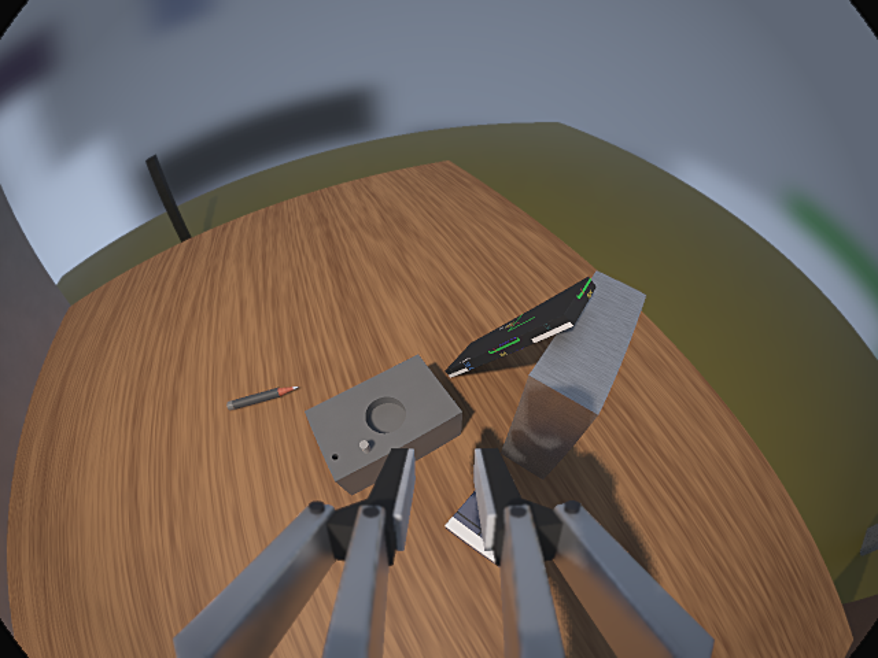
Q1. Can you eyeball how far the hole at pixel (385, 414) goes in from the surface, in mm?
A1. roughly 11 millimetres

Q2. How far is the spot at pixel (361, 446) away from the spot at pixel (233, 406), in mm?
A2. roughly 189 millimetres

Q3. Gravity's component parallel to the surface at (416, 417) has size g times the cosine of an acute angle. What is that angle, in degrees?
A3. roughly 90°

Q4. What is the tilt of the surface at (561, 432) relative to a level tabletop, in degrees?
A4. roughly 90°

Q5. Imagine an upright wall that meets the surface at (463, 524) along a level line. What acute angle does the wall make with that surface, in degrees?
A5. roughly 90°

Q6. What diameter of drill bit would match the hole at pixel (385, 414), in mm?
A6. roughly 35 millimetres

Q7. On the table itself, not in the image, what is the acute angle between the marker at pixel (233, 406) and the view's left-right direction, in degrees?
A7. roughly 20°

